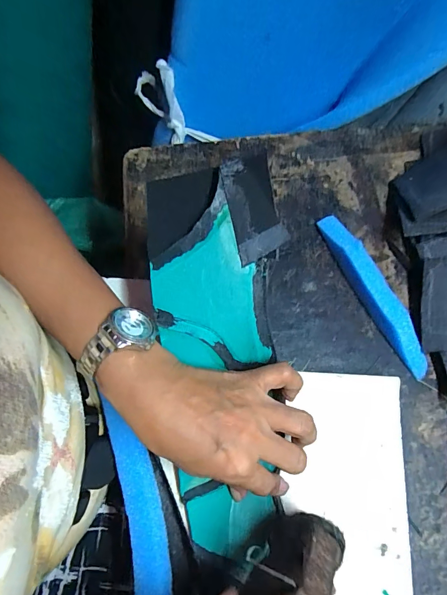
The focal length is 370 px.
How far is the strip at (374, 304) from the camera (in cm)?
35.1
